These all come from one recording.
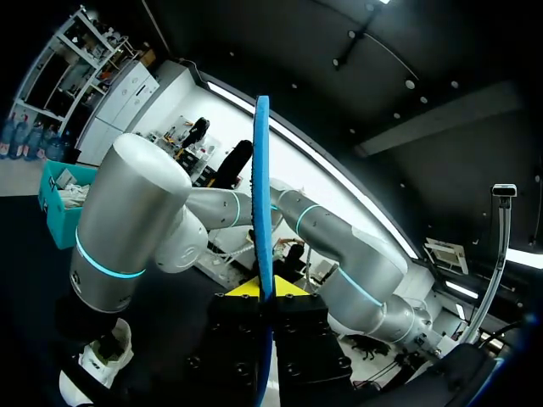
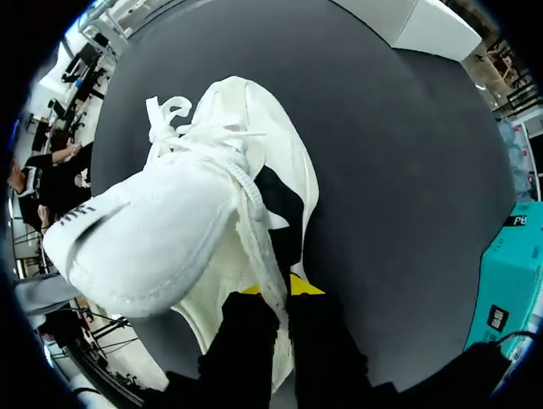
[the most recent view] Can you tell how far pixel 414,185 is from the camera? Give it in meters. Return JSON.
{"result_m": 0.16}
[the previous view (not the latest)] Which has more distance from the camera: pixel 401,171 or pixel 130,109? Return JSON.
{"result": "pixel 401,171"}
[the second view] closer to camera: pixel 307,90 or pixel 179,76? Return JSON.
{"result": "pixel 307,90"}
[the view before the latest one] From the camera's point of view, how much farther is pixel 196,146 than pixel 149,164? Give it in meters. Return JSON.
{"result_m": 2.85}
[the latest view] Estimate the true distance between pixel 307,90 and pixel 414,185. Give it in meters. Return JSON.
{"result_m": 0.17}
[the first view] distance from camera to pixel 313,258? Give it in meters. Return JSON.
{"result_m": 3.28}
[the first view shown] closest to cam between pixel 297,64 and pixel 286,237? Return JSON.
{"result": "pixel 297,64"}
